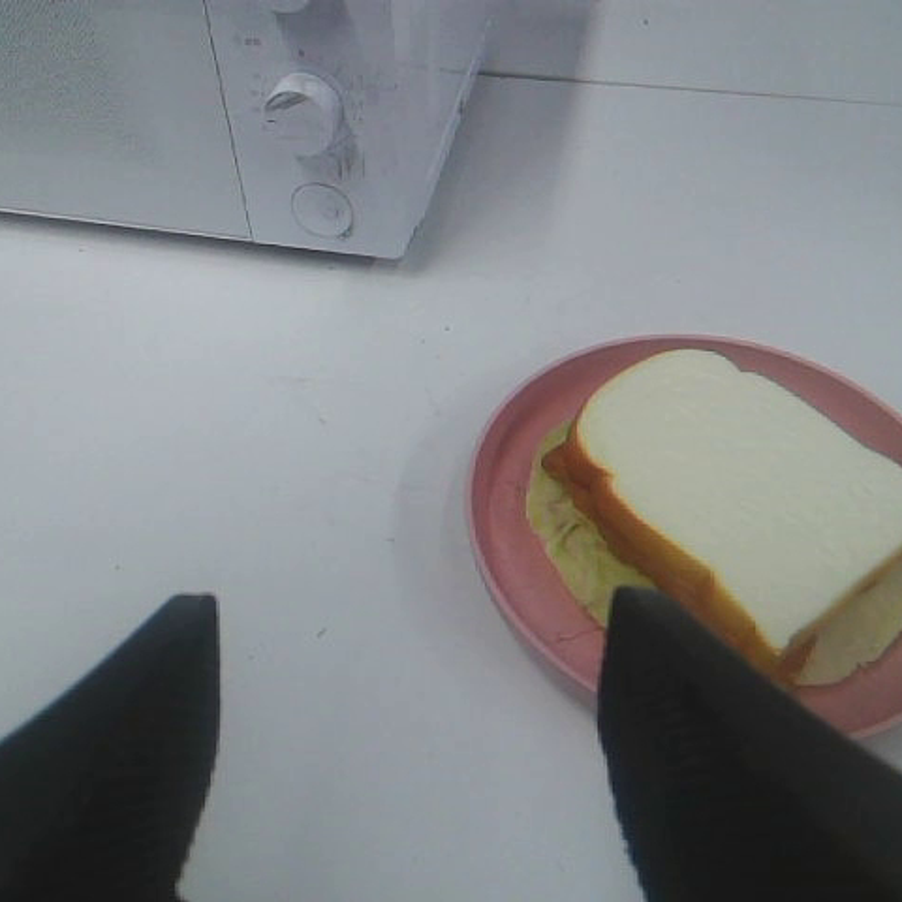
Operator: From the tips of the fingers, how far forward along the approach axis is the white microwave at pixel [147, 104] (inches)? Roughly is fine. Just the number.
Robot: 17
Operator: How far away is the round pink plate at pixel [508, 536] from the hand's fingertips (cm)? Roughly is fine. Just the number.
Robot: 30
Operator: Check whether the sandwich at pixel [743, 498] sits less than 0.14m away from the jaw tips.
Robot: nope
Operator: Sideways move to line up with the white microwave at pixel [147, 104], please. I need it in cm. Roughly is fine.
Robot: left: 13
